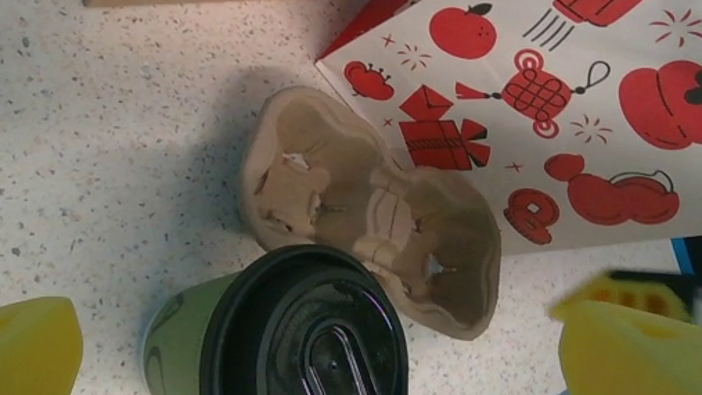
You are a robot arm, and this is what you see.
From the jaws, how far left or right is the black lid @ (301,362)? 0.006 meters to the left
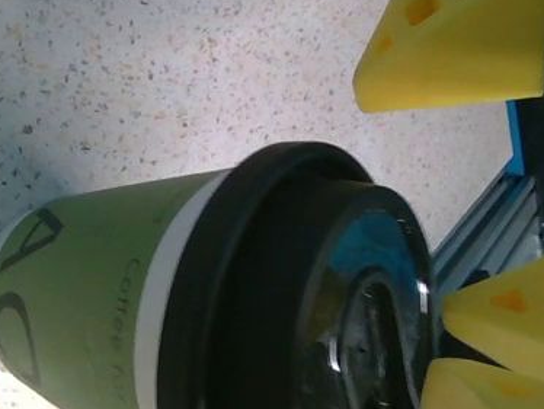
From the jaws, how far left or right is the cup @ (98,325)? 0.023 meters to the left
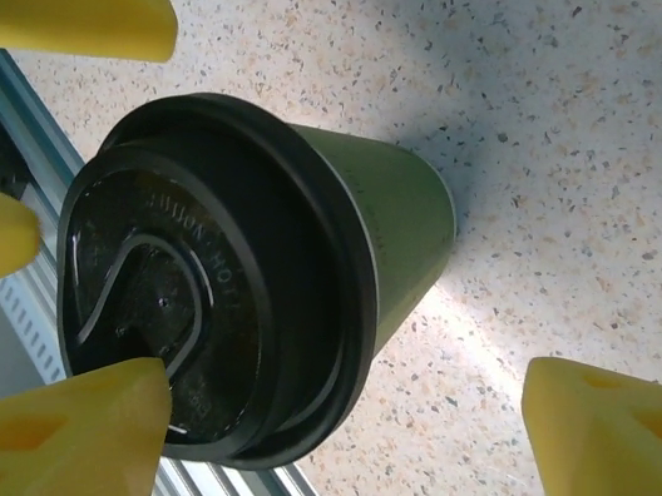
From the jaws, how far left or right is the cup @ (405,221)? 0.017 meters to the right
